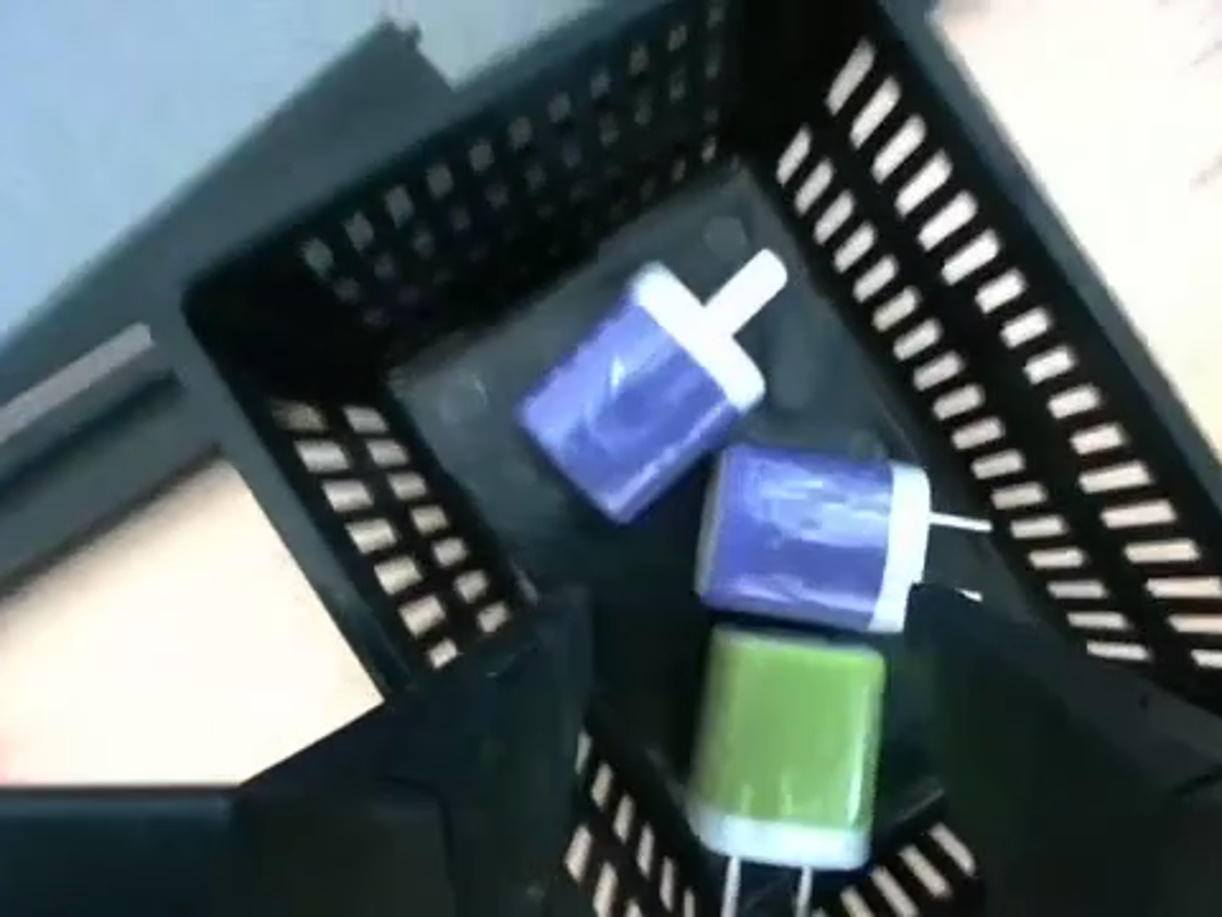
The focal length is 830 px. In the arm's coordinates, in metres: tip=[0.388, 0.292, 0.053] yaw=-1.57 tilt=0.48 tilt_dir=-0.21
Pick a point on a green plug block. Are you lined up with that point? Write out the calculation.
Green plug block: pixel (787, 739)
Spot straight below the gripper: (718, 606)
Gap right in the picture ≈ 0.010 m
Gap up in the picture ≈ -0.019 m
Picture right, in the arm's axes = (cos(yaw), sin(yaw)) = (cos(-1.57), sin(-1.57)) = (0.001, -1.000)
Picture up, in the arm's axes = (-sin(yaw), cos(yaw)) = (1.000, 0.001)
Move = gap right × picture right + gap up × picture up = 0.010 × (0.001, -1.000) + (-0.019) × (1.000, 0.001) = (-0.019, -0.010) m
New position = tip + move = (0.388, 0.292) + (-0.019, -0.010) = (0.369, 0.282) m
Length of the move = √((-0.019)² + (-0.010)²) = 0.021 m
Lined up (within 0.02 m)? 0.021 ≥ 0.02, so no
